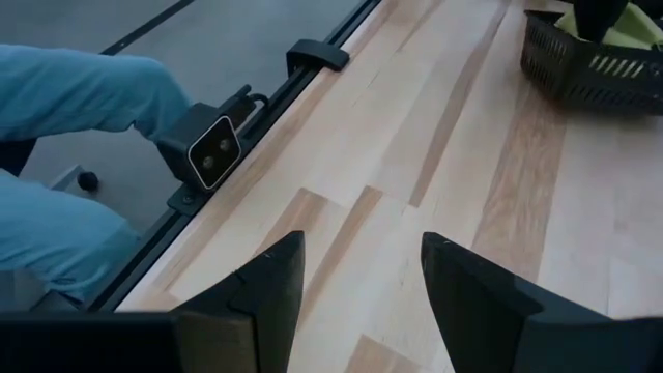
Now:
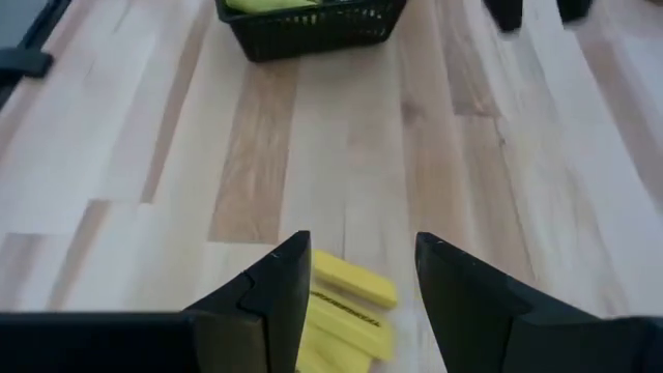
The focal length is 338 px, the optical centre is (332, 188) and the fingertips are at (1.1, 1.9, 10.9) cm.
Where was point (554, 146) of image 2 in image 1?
out of view
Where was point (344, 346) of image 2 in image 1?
out of view
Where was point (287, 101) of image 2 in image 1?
[552, 161]
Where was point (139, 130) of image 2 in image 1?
[412, 139]
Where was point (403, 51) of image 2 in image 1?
out of view
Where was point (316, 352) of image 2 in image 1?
out of view
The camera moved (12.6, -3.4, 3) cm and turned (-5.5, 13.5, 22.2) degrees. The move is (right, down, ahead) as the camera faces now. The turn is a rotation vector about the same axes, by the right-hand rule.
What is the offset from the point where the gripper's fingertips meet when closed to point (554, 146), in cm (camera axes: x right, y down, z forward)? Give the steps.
Match in image 1: out of view, so can't triangulate
Depth ≈ 26.2 cm
Right of the camera ≈ 17.4 cm
Down from the camera ≈ -3.3 cm
From the fingertips = (right, down, depth) - fingertips = (17.4, -3.3, 26.2) - (1.1, 1.9, 10.9) = (16.3, -5.2, 15.3) cm
If I closed now, would that point be between the fingertips? no
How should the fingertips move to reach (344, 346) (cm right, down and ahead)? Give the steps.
Match in image 1: out of view, so can't triangulate
Depth ≈ 18.0 cm
Right of the camera = (x - centre x) · depth / focal length = (344 - 332) · 18.0 / 338 = 0.6 cm
Down from the camera = (y - centre y) · depth / focal length = (346 - 188) · 18.0 / 338 = 8.4 cm
From the fingertips = (right, down, depth) - fingertips = (0.6, 8.4, 18.0) - (1.1, 1.9, 10.9) = (-0.5, 6.5, 7.1) cm
If I closed now, would that point be between the fingertips? no
